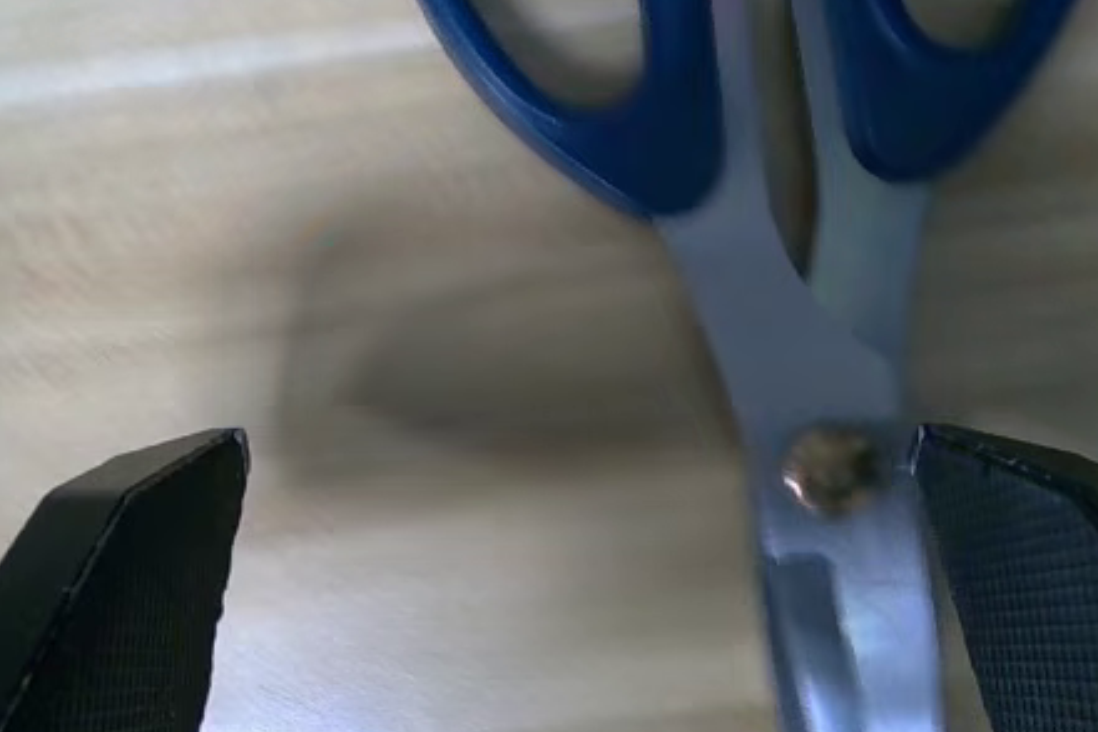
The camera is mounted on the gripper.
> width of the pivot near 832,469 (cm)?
1.0 cm
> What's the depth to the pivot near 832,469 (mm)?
105 mm
